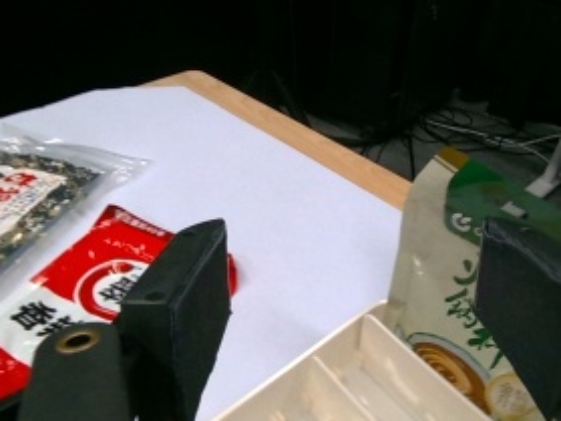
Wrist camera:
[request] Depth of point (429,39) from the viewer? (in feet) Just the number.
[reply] 5.2
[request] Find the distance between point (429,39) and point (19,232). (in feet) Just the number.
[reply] 5.1
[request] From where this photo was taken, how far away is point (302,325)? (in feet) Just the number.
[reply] 1.1
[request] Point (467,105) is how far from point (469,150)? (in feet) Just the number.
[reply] 1.4
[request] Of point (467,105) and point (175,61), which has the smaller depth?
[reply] point (175,61)
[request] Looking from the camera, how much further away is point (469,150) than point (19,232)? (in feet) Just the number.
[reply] 4.5
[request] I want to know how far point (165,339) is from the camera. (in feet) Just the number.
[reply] 0.2
